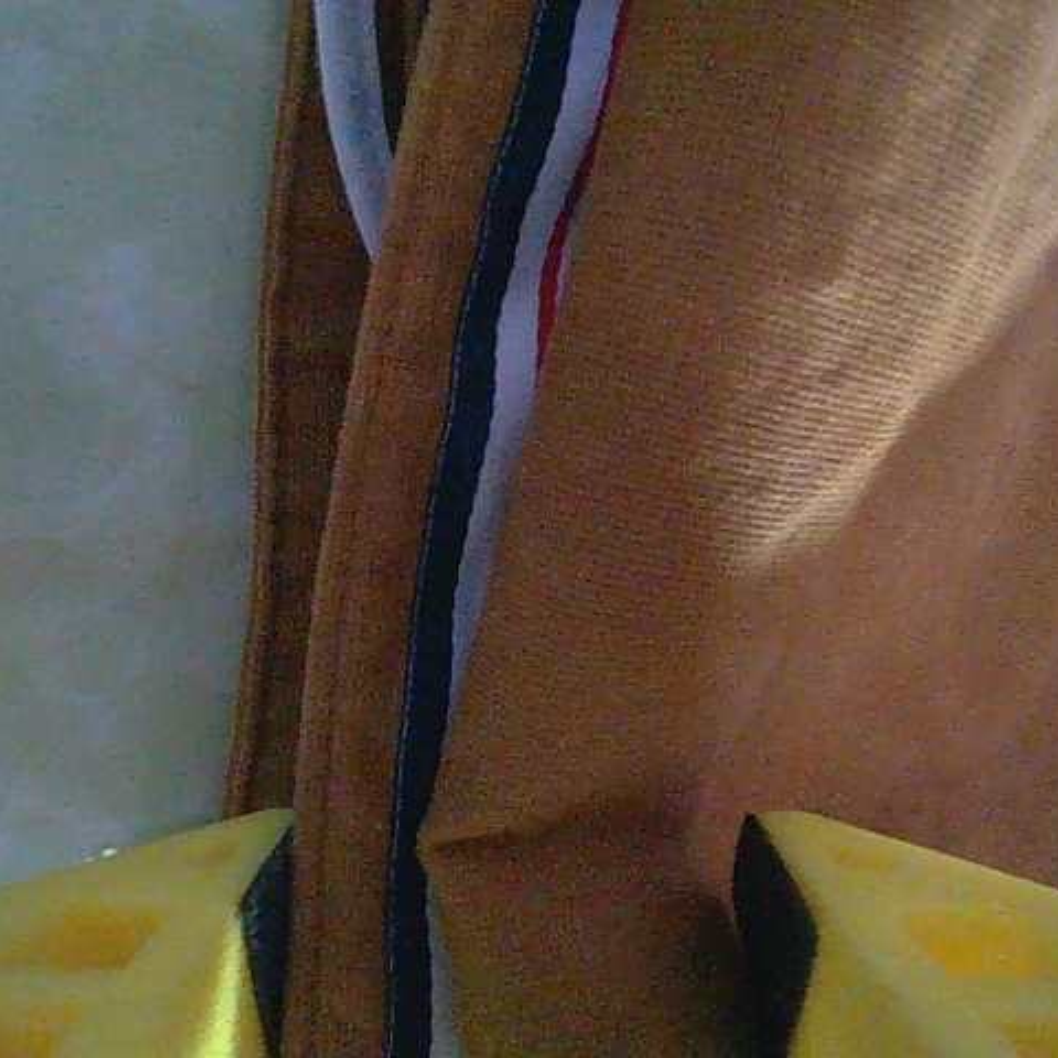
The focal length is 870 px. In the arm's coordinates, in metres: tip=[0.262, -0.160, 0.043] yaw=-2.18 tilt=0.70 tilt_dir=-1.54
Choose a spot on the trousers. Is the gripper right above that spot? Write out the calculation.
Trousers: at (832, 441)
Where the gripper would land: (532, 799)
Error right in the picture ~ 0.025 m
Error up in the picture ~ 0.039 m
Picture right, in the arm's axes = (cos(yaw), sin(yaw)) = (cos(-2.18), sin(-2.18)) = (-0.572, -0.820)
Picture up, in the arm's axes = (-sin(yaw), cos(yaw)) = (0.820, -0.572)
Move = error right * picture right + error up * picture up = 0.025 * (-0.572, -0.820) + 0.039 * (0.820, -0.572) = (0.018, -0.043) m
Goal = tip + move = (0.262, -0.160) + (0.018, -0.043) = (0.280, -0.203) m
Length of the move = sqrt(0.018**2 + (-0.043)**2) = 0.047 m
Lined up (within 0.02 m)? 0.047 >= 0.02, so no
